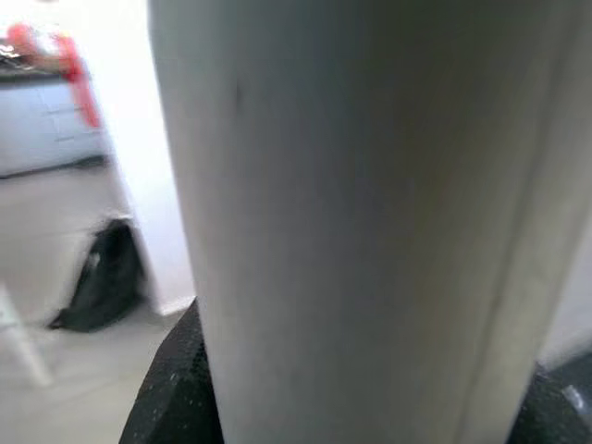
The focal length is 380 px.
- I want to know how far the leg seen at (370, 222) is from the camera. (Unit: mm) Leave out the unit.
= 49
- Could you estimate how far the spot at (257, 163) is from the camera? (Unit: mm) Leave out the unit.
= 49
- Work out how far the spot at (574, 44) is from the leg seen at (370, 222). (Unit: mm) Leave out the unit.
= 31
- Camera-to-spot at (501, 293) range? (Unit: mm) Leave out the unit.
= 55
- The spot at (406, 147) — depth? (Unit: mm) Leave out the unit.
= 46
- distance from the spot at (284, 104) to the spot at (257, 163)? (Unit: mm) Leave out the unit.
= 8
